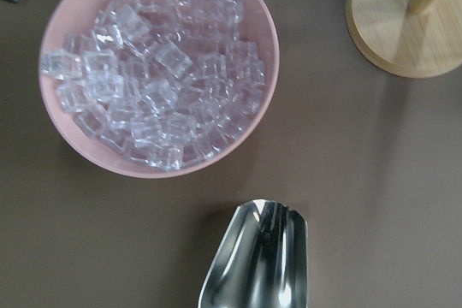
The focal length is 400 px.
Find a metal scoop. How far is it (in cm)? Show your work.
Location: (254, 291)
Edges: (205, 278), (307, 278)
Size in pixels = 307 - 205 = 102 px
Physical size ≈ 9.4 cm
Distance from the camera = focal length * physical size / size in pixels = 400 * 9.4 / 102 = 36.9 cm
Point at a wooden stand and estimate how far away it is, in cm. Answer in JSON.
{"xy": [418, 11], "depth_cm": 41.1}
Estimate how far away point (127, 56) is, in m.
0.371
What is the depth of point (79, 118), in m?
0.346
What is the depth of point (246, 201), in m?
0.407
